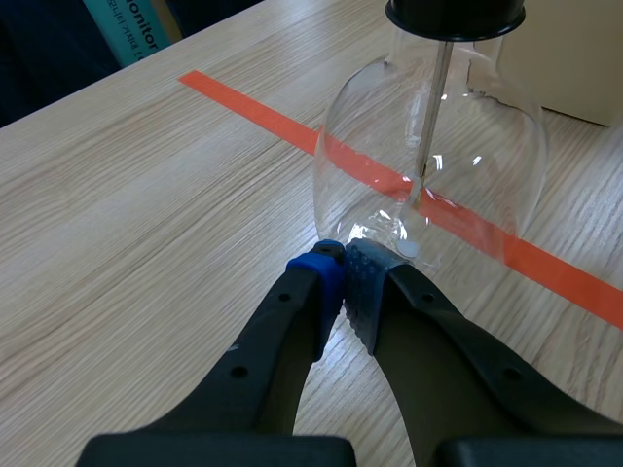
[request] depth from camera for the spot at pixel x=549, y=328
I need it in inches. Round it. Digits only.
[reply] 7
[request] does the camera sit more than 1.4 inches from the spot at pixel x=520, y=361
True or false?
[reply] True.
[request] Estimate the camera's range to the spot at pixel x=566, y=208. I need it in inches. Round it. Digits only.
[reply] 8
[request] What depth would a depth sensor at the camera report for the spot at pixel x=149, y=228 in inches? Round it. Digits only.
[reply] 9
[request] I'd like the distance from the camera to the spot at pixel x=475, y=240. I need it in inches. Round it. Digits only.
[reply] 8
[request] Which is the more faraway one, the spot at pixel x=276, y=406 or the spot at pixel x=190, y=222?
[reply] spot at pixel x=190, y=222
